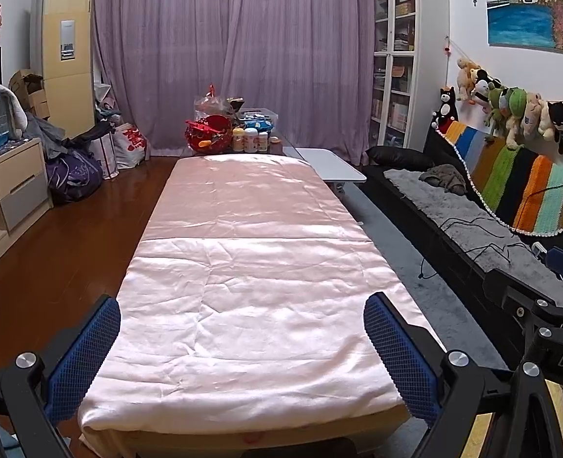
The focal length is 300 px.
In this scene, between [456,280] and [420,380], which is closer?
[420,380]

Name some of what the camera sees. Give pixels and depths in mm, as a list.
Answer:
- table [243,279]: 546 mm
- red basket [214,132]: 1254 mm

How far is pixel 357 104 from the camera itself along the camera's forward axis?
2.532 meters

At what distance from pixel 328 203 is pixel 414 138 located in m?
1.574

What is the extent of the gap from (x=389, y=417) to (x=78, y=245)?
57.38 inches

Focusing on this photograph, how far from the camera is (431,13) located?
1.554 meters

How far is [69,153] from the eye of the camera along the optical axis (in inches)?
64.35

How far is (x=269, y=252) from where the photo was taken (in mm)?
629

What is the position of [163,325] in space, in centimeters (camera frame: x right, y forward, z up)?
(-17.9, 42.3, -15.3)

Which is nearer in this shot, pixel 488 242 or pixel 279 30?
pixel 488 242

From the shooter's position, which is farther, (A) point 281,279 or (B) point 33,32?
(B) point 33,32

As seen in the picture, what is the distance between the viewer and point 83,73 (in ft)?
5.645

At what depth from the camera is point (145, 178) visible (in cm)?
206.0

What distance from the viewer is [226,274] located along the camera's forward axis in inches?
21.82

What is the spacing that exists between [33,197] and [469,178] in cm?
262.0

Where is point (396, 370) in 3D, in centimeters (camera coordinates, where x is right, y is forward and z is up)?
(4.2, 9.2, -5.0)

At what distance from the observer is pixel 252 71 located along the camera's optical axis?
226.8 centimetres

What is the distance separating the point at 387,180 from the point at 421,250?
21.41 inches
